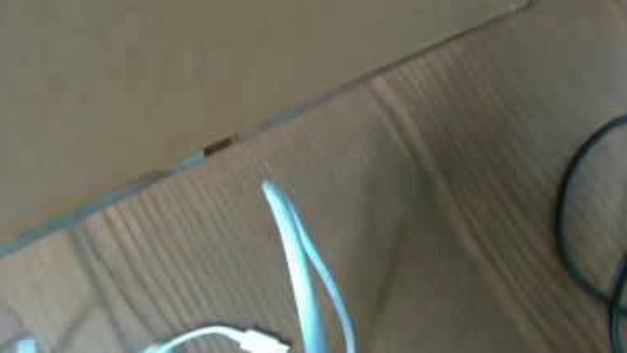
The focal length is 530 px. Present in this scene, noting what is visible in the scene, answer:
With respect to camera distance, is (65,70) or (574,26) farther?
(574,26)

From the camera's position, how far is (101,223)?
0.939 ft

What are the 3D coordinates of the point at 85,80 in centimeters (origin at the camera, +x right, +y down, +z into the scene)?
(-8.5, -3.5, 20.1)

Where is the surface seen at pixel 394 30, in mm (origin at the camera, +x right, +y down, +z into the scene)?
(46, -81, 301)

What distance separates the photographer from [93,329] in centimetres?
26.7

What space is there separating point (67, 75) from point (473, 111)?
0.23 m

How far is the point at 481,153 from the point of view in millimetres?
325

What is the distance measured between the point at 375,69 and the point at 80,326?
223 mm

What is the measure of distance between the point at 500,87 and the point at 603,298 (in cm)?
14.4

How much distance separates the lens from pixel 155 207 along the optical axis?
0.960 ft

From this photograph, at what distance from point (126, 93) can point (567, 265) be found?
25.5 centimetres

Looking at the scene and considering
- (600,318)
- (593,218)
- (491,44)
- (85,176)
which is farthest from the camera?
(491,44)

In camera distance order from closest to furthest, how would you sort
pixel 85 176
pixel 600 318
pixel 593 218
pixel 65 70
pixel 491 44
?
pixel 65 70 → pixel 85 176 → pixel 600 318 → pixel 593 218 → pixel 491 44

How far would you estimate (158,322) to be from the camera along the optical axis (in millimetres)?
272

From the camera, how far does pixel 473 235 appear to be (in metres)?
0.31

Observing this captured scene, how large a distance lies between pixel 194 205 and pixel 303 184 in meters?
0.06

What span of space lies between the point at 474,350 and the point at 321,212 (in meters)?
0.11

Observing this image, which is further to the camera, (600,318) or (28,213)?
(600,318)

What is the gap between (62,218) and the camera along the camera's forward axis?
28.4 centimetres

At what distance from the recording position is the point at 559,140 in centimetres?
33.4

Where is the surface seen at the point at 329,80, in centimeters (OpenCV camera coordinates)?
(1.0, -5.5, 31.4)

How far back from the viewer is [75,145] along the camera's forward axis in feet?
0.77

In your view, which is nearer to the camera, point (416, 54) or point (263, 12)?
point (263, 12)
